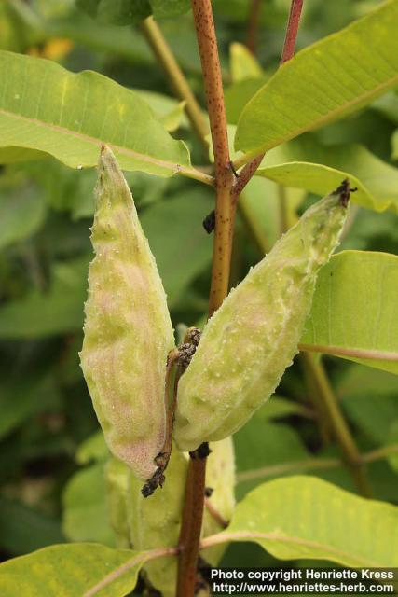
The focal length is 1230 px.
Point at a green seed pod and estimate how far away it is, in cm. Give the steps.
Pixel: (125, 326)
Endpoints: (105, 147), (136, 475)
Apparent span = √((136 − 105)² + (475 − 147)²) = 329 px
Real span ≈ 8.9 cm
Depth = focal length × real span / apparent span = 1230 × 8.9 / 329 = 33.3 cm
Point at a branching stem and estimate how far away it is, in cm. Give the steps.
Pixel: (176, 78)
Endpoints: (146, 19), (208, 153)
Apparent span = √((208 − 146)² + (153 − 19)²) = 148 px
Real span ≈ 5.7 cm
Depth = focal length × real span / apparent span = 1230 × 5.7 / 148 = 47.4 cm
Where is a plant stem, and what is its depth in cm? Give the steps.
Pixel: (338, 423)
Endpoints: (308, 354), (368, 496)
Apparent span = √((368 − 308)² + (496 − 354)²) = 154 px
Real span ≈ 6.1 cm
Depth = focal length × real span / apparent span = 1230 × 6.1 / 154 = 48.7 cm
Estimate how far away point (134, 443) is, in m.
0.335
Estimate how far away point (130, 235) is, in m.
0.334
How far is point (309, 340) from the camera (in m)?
0.356
